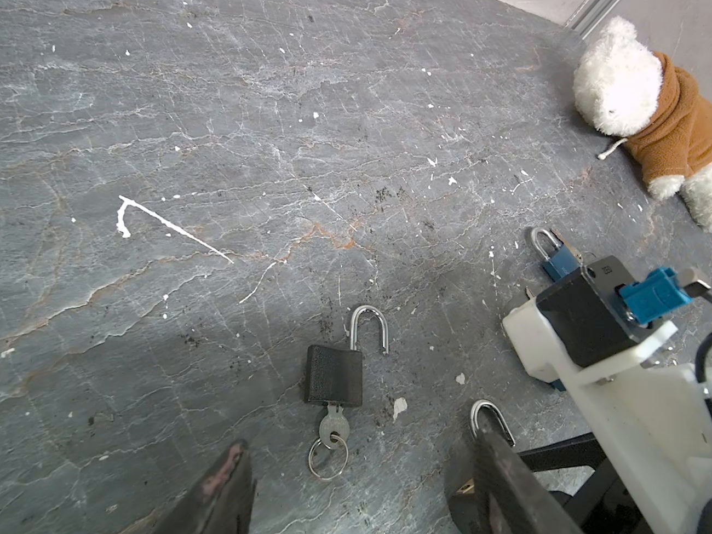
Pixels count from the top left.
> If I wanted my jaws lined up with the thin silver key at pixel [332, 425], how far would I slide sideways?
left by 0.017 metres
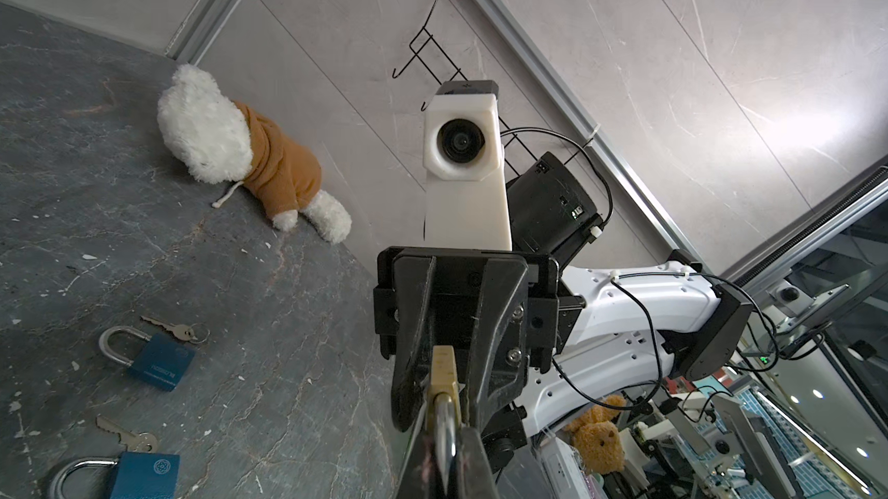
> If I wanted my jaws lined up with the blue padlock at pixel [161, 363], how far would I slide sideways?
left by 0.231 metres
